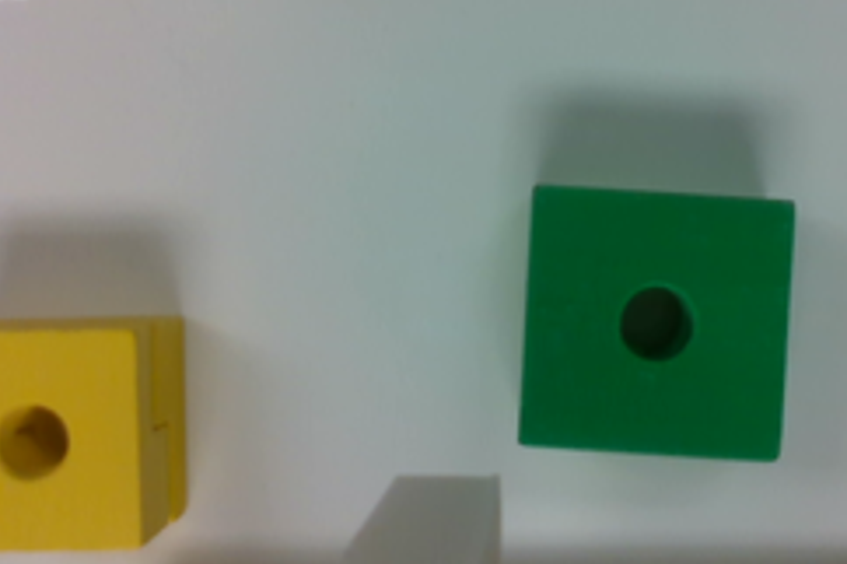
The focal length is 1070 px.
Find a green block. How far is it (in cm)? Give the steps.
Location: (656, 292)
Edges: (526, 315), (784, 330)
Size in pixels = sqrt((784 - 526)^2 + (330 - 315)^2) = 258 px
True size ≈ 5.9 cm
Distance from the camera = focal length * true size / size in pixels = 1070 * 5.9 / 258 = 24.5 cm
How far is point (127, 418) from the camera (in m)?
0.24
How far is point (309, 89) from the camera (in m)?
0.27
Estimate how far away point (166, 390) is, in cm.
26.0
